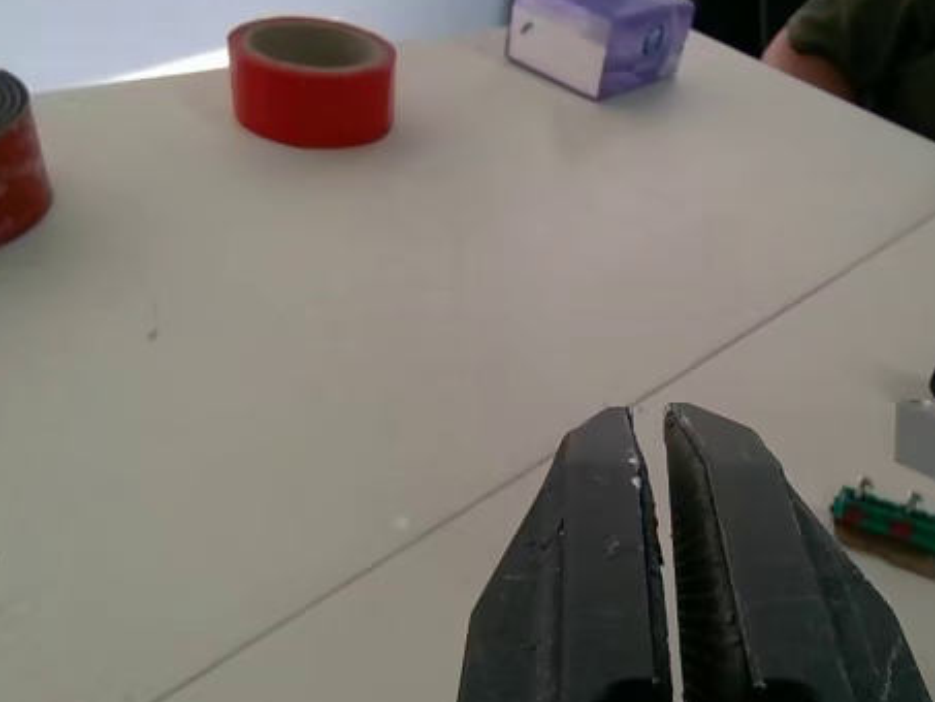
Q: What's the minimum gripper opening that fits around the red tape roll, in cm?
A: 9.3
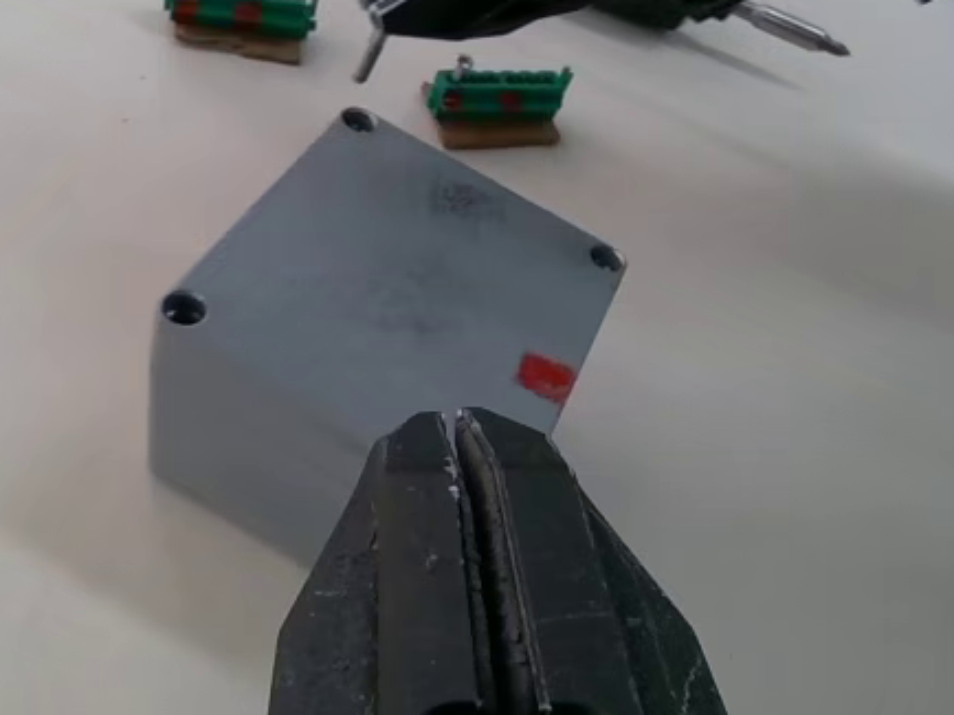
Q: What's the minimum gripper opening that fits around the lid, in cm?
A: 6.8
